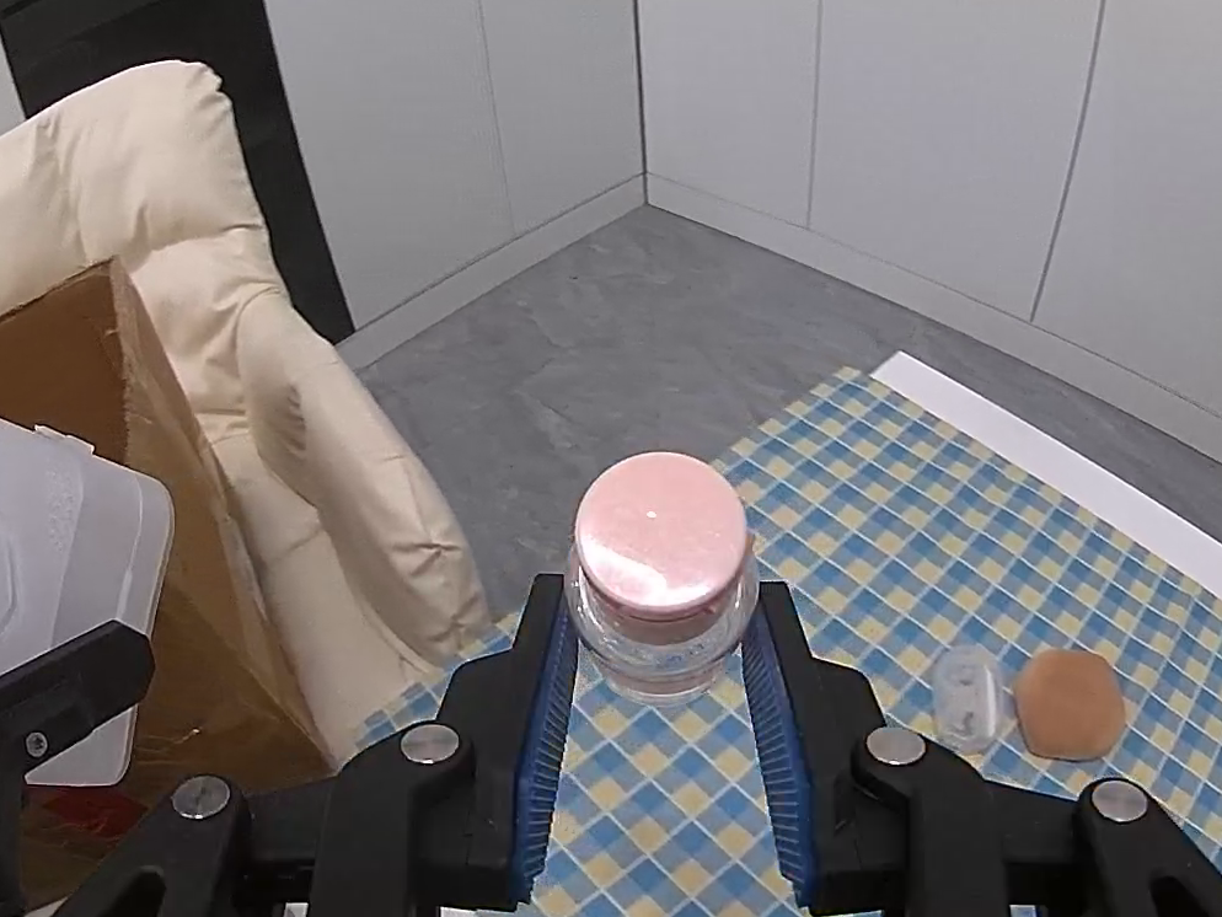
Edge to edge, how wide is the pink lid? Tell me briefly. -> Close to 2.1 cm.
the frosted square plastic container or the pink lid nearer to camera
Tell me briefly. -> Going with the pink lid.
